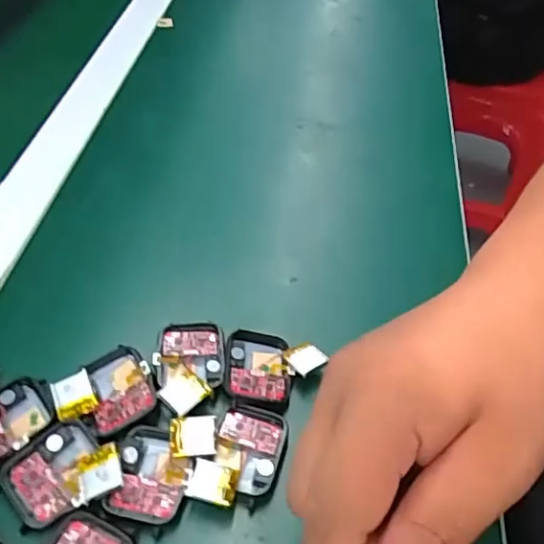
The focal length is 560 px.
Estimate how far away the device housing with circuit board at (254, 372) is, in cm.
31.2
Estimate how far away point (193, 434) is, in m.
0.276
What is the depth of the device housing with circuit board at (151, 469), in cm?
27.3
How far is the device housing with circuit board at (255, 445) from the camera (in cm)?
28.6
